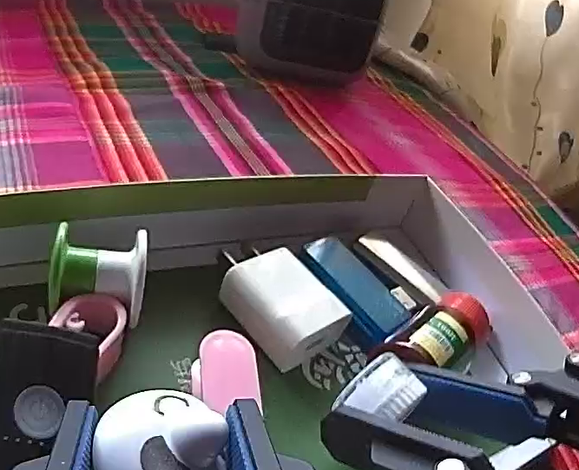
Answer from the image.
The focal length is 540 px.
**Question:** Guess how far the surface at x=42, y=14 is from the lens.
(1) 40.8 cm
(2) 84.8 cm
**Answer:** 1

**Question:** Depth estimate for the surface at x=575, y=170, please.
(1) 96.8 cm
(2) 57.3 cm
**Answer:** 2

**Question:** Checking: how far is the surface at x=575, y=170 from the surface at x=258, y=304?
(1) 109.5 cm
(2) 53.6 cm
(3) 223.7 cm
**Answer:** 2

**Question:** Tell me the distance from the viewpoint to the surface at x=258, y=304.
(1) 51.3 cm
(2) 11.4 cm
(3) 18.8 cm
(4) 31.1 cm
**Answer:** 3

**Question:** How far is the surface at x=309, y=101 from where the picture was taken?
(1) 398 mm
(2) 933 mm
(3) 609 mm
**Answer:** 1

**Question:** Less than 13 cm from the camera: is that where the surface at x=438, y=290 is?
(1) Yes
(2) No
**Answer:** 2

